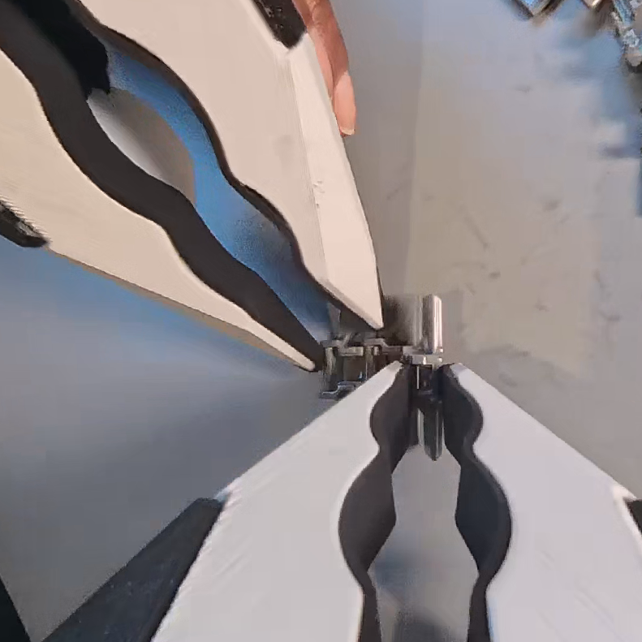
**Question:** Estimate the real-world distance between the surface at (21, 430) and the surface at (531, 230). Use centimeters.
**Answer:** about 17.4 centimeters

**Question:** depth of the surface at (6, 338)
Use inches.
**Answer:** about 9.4 inches

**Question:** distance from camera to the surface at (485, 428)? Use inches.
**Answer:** about 4.2 inches

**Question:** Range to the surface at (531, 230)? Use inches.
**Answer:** about 6.2 inches

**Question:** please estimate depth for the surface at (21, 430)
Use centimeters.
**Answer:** about 23.0 centimeters

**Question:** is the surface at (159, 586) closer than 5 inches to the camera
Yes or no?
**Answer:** yes

